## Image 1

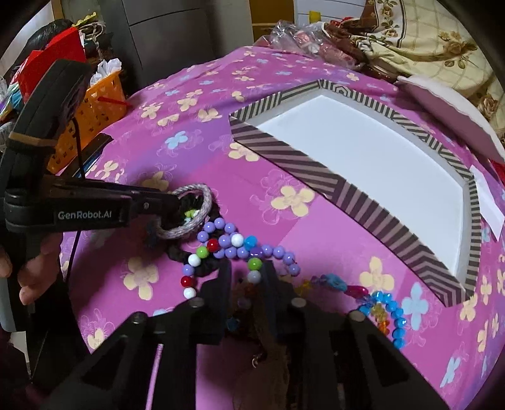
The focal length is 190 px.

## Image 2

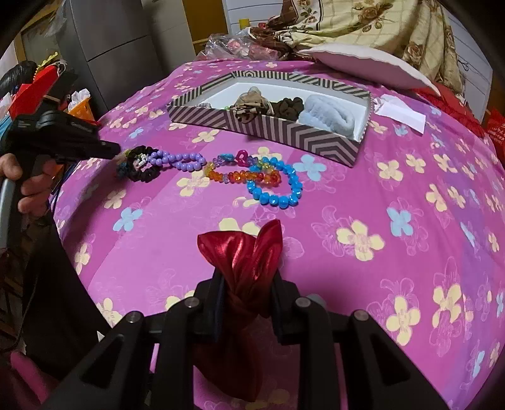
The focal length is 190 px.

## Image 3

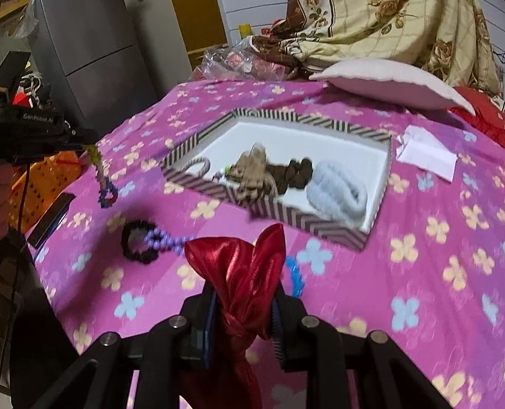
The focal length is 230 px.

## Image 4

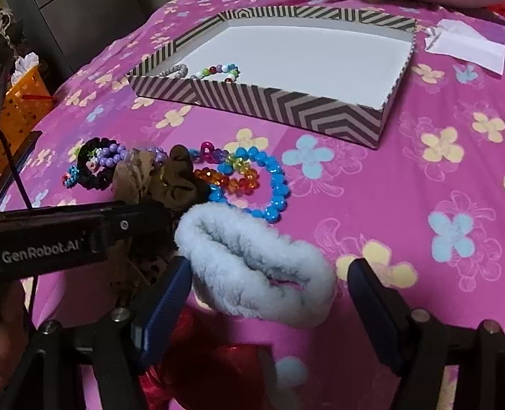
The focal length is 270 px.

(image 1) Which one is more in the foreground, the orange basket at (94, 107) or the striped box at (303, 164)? The striped box.
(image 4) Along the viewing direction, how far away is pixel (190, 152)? 213 millimeters.
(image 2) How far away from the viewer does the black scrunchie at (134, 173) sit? 228 millimeters.
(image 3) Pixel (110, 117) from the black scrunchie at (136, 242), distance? 1233 millimeters.
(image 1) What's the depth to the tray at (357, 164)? 195 millimeters.
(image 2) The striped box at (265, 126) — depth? 222 millimeters.
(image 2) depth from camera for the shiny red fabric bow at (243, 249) 104 millimeters.
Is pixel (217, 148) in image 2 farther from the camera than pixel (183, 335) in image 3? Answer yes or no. Yes.
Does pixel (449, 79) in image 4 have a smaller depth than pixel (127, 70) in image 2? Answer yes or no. Yes.
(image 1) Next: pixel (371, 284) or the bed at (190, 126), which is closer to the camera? Pixel (371, 284).
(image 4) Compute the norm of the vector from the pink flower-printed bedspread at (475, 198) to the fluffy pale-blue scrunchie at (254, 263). 154 millimeters.
